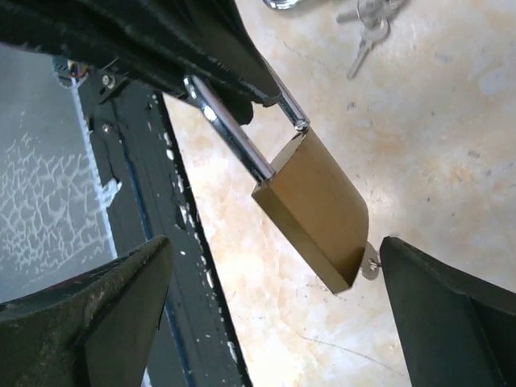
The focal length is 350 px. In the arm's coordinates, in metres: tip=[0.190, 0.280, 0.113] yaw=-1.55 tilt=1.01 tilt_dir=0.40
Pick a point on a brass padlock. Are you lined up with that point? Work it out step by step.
Brass padlock: at (306, 195)
Where the gripper would land, going straight down: (358, 231)
Gap right in the image ~ 0.019 m (measured in the arm's xy plane; from this camera angle, the point appears left of the landing spot)
Gap up in the image ~ 0.020 m
Image right, in the arm's axes = (cos(yaw), sin(yaw)) = (cos(-1.55), sin(-1.55)) = (0.021, -1.000)
Image up, in the arm's axes = (-sin(yaw), cos(yaw)) = (1.000, 0.021)
Move = gap right * image right + gap up * image up = 0.019 * (0.021, -1.000) + 0.020 * (1.000, 0.021) = (0.020, -0.019) m
Target = tip + move = (0.190, 0.280) + (0.020, -0.019) = (0.210, 0.261) m
Distance to move = sqrt(0.020**2 + (-0.019)**2) = 0.028 m
Lined up (within 0.02 m)? 0.028 >= 0.02, so no
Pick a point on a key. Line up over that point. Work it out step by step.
Key: at (375, 34)
Where the gripper would land, going straight down: (358, 231)
Gap right in the image ~ 0.015 m
Gap up in the image ~ 0.131 m
Image right, in the arm's axes = (cos(yaw), sin(yaw)) = (cos(-1.55), sin(-1.55)) = (0.021, -1.000)
Image up, in the arm's axes = (-sin(yaw), cos(yaw)) = (1.000, 0.021)
Move = gap right * image right + gap up * image up = 0.015 * (0.021, -1.000) + 0.131 * (1.000, 0.021) = (0.131, -0.012) m
Target = tip + move = (0.190, 0.280) + (0.131, -0.012) = (0.321, 0.268) m
Distance to move = sqrt(0.131**2 + (-0.012)**2) = 0.132 m
Lined up to begin with (within 0.02 m)? 0.132 >= 0.02, so no
